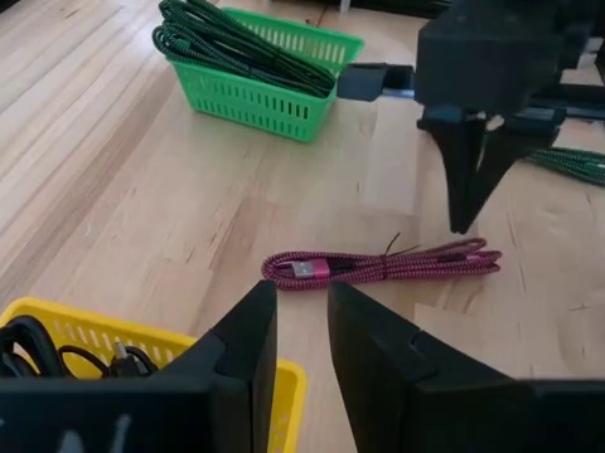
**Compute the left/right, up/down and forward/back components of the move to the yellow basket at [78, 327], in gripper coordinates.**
left: 10.6 cm, down: 6.1 cm, forward: 7.9 cm

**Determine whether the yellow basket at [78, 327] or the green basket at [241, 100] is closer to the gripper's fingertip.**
the yellow basket

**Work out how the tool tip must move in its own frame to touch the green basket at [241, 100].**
left: 3.4 cm, up: 4.1 cm, forward: 27.7 cm

